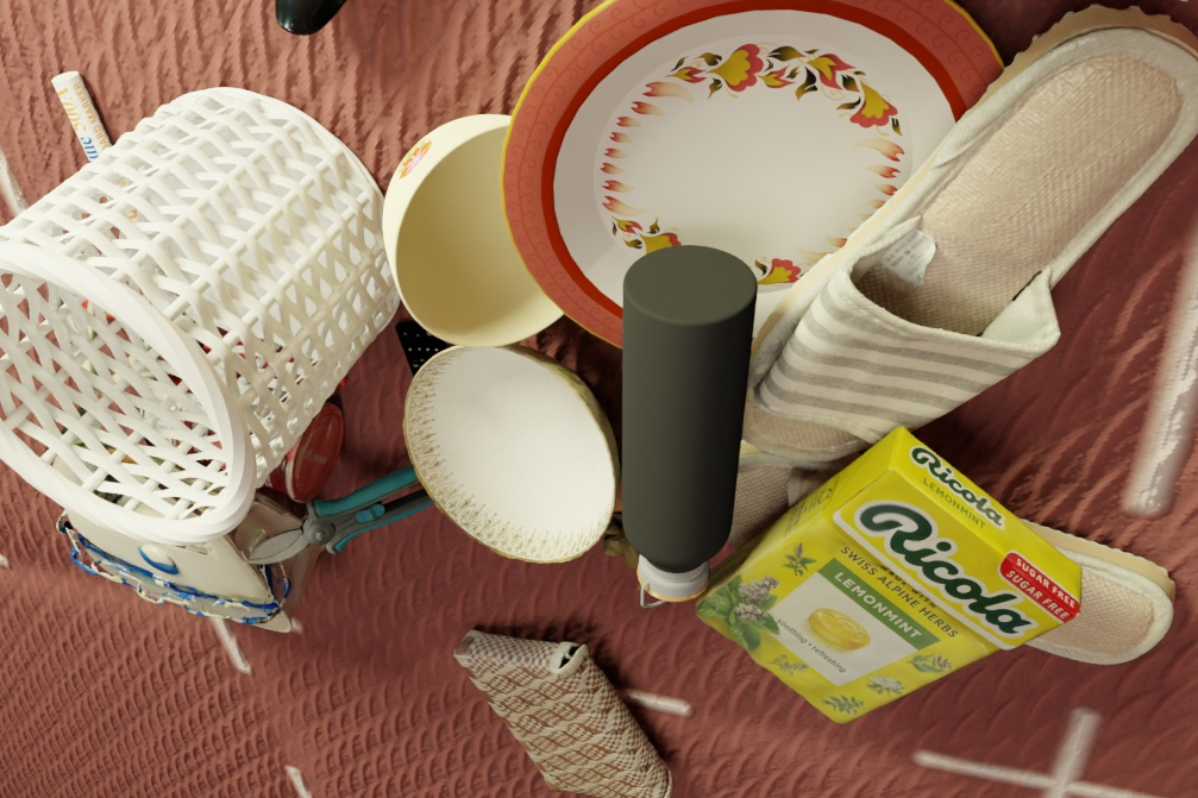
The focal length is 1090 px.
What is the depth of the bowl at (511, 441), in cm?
65.6
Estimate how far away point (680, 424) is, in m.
0.544
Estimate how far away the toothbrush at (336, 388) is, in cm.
75.7
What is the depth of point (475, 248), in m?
0.522
